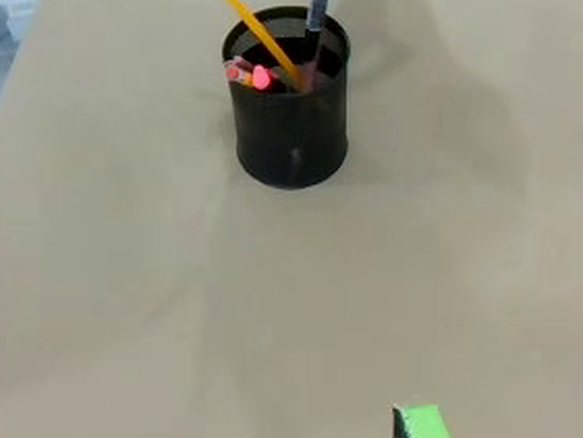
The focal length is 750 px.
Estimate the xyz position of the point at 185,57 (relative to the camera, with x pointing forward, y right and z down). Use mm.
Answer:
(615, -86, -136)

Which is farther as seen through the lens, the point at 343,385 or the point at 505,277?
the point at 505,277

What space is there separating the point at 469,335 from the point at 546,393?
0.063 meters

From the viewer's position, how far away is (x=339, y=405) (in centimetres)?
45.1

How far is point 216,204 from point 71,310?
127 millimetres

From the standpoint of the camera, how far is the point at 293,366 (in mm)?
466

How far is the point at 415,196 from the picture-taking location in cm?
53.2

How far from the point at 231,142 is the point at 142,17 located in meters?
0.169

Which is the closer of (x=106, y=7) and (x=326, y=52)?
(x=326, y=52)

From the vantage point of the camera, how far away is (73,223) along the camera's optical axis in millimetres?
528

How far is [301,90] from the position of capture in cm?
49.1

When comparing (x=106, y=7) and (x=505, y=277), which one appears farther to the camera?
(x=106, y=7)

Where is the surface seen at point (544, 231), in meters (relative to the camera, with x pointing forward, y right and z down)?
(0.514, 0.180, 0.008)

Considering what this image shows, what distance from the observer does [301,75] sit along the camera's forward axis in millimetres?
491

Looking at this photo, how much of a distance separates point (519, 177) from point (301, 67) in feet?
0.585

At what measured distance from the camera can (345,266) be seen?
1.650 feet

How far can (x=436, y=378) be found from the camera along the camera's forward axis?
1.505 ft
